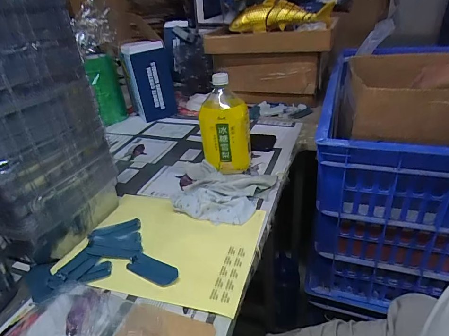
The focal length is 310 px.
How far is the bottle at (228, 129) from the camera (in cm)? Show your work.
Edges: (219, 72), (228, 173)
True size ≈ 21.2 cm
Size in the image = √((228 − 219)² + (173 − 72)²) = 101 px
Distance = focal length × true size ÷ size in the image = 310 × 21.2 ÷ 101 = 65.1 cm
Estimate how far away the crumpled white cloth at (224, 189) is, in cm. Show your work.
Edges: (180, 178), (272, 189)
True size ≈ 17.7 cm
Size in the image = √((272 − 180)² + (189 − 178)²) = 93 px
Distance = focal length × true size ÷ size in the image = 310 × 17.7 ÷ 93 = 59.0 cm
